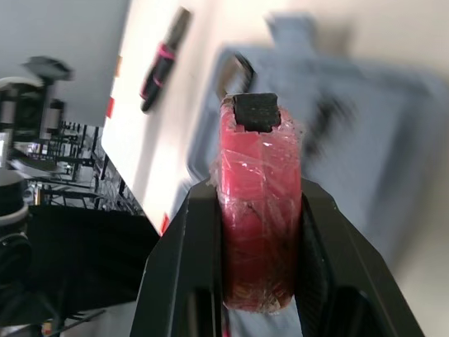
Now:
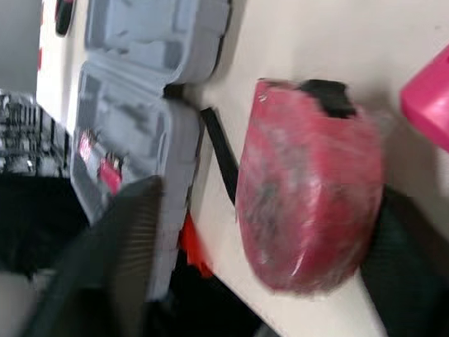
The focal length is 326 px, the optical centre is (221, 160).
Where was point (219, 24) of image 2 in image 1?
hidden
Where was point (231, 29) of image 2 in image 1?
hidden
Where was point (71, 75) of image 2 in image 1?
[149, 151]
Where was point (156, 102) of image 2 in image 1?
hidden
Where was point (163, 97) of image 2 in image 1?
hidden
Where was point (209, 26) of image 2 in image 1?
hidden
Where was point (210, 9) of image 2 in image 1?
hidden
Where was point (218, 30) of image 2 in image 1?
hidden
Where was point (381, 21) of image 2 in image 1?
out of view
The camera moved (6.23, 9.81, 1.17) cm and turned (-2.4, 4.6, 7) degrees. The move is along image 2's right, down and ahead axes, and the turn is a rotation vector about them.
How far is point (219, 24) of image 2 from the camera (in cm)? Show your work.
Same point in image 1: hidden, so can't triangulate
Estimated depth ~ 14.4 cm
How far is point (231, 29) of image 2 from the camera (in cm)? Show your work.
Same point in image 1: hidden, so can't triangulate
Estimated depth ~ 14.4 cm
